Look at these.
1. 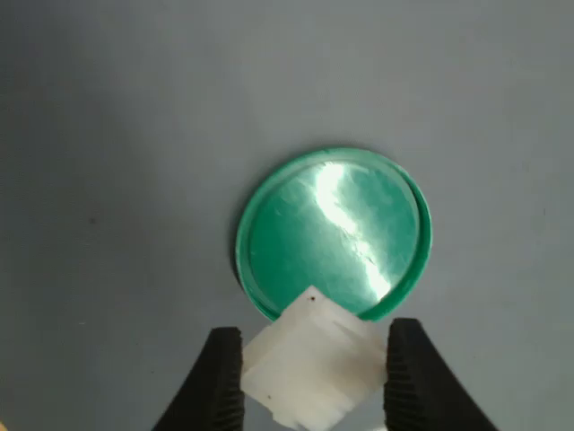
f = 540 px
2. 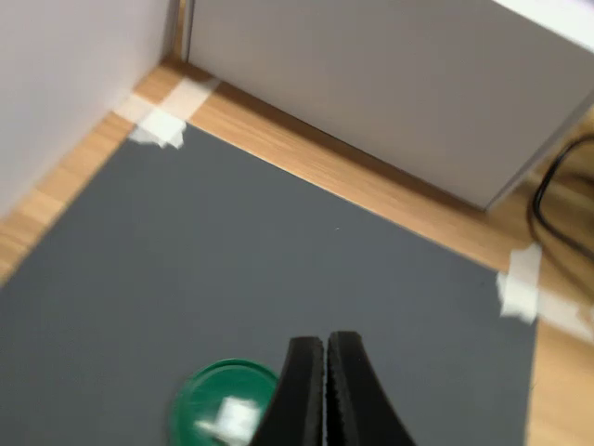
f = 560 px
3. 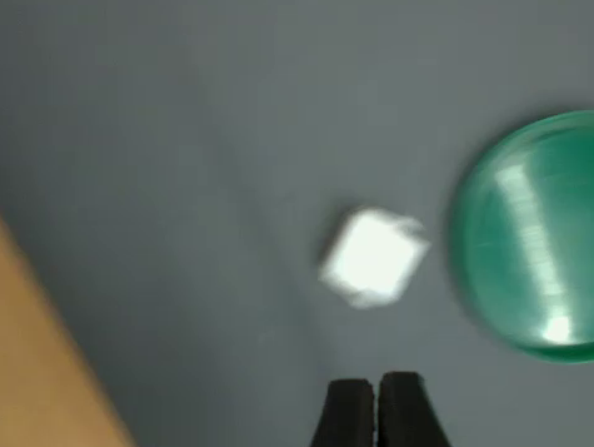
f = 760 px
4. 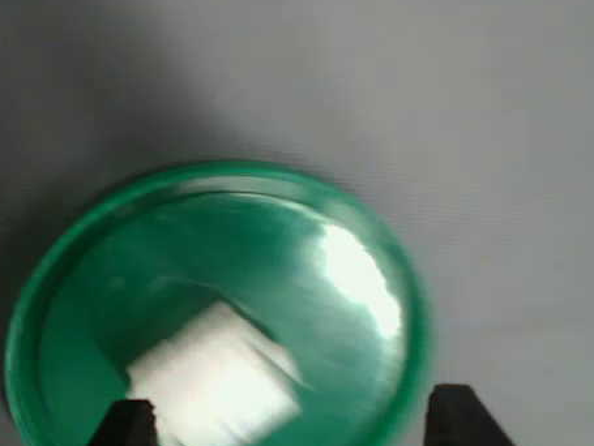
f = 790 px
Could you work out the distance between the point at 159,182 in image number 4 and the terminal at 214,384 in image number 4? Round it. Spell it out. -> two inches
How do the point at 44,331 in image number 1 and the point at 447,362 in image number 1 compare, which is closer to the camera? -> the point at 44,331 in image number 1
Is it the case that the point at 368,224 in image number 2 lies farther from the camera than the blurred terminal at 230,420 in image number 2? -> yep
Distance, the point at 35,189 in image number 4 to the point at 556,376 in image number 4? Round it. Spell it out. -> five inches
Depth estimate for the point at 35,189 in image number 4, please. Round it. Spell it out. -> six inches
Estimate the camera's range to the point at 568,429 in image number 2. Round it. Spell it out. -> seventeen inches
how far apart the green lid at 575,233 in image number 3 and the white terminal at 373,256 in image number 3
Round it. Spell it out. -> three inches
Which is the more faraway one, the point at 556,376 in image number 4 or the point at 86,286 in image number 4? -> the point at 556,376 in image number 4
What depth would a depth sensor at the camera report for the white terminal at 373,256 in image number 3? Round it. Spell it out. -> nine inches
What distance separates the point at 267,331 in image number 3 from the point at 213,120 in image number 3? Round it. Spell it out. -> three inches
